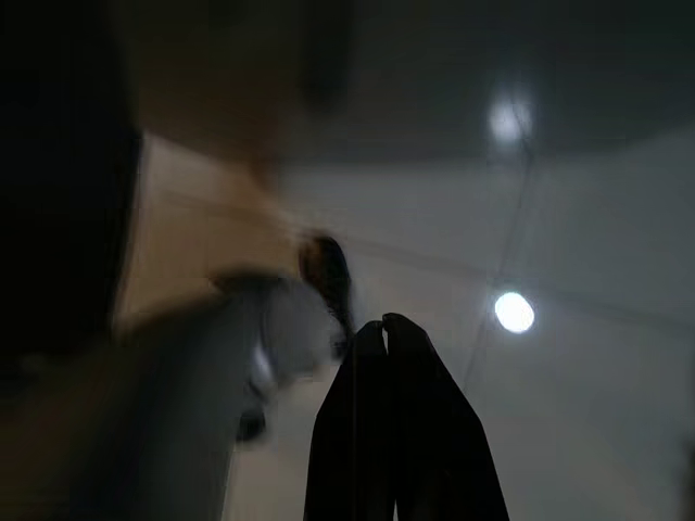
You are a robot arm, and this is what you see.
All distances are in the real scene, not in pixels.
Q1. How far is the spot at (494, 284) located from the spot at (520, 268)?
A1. about 4.4 centimetres

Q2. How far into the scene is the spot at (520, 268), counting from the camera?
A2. about 64.2 centimetres

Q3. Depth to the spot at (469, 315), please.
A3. about 65.6 centimetres

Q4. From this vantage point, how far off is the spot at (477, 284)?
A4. about 65.4 centimetres

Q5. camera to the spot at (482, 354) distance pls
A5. about 65.2 centimetres

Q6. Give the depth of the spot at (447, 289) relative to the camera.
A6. about 66.3 centimetres

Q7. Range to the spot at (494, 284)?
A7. about 64.9 centimetres

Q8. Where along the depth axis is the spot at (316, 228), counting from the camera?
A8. about 71.5 centimetres

